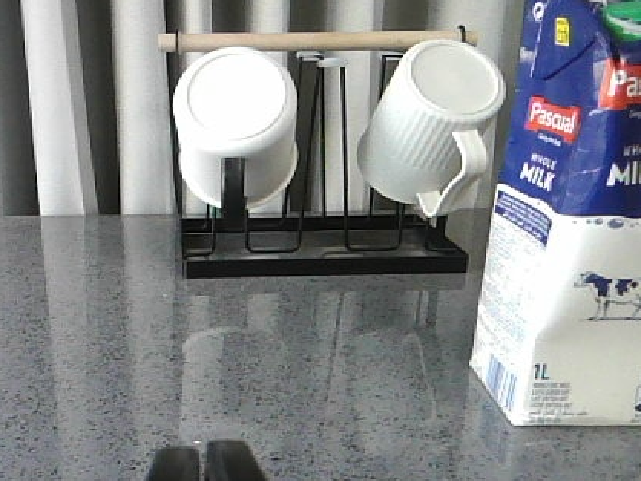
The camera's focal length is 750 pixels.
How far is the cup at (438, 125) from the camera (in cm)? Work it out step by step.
Real size ≈ 8.6 cm
Endpoints: (380, 98), (486, 148)
Size in pixels = √((486 − 380)² + (148 − 98)²) = 117 px
Distance = focal length × real size / size in pixels = 750 × 8.6 / 117 = 55.1 cm
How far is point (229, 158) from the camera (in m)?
0.512
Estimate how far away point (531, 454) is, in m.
0.350
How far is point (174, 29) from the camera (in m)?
0.685
